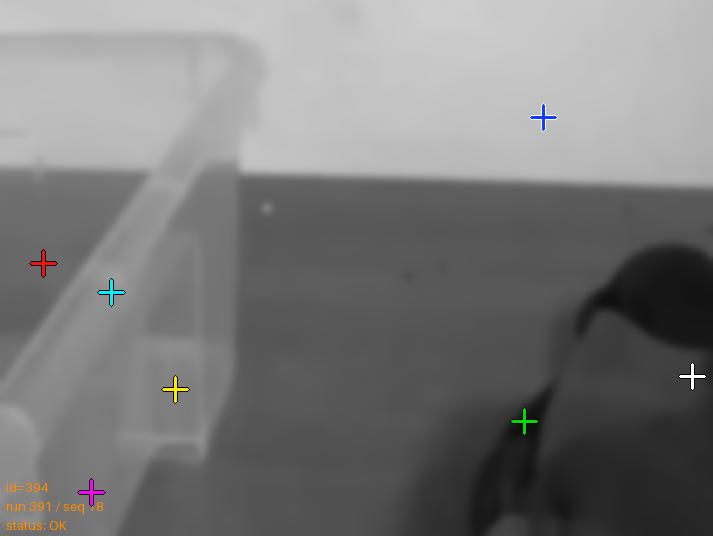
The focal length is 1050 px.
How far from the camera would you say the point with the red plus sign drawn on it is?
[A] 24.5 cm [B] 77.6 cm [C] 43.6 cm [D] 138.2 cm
[C] 43.6 cm
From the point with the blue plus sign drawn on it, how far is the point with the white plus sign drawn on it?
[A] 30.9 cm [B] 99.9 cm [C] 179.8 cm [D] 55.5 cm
[A] 30.9 cm
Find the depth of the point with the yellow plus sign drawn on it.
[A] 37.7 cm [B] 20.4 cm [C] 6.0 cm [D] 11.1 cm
[A] 37.7 cm
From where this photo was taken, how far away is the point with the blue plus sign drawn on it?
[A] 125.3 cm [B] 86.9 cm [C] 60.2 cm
[C] 60.2 cm
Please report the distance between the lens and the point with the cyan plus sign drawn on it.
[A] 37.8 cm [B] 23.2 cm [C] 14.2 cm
[B] 23.2 cm
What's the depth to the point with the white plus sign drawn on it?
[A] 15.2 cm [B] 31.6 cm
[B] 31.6 cm
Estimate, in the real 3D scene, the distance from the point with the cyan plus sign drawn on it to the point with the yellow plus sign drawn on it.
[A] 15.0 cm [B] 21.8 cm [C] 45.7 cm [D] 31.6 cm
[A] 15.0 cm
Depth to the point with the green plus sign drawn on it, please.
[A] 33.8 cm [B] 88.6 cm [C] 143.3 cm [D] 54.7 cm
[A] 33.8 cm
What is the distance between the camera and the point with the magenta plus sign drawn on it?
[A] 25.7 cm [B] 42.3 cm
[A] 25.7 cm
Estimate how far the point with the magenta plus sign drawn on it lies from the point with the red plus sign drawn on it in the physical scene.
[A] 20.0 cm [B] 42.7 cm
[A] 20.0 cm
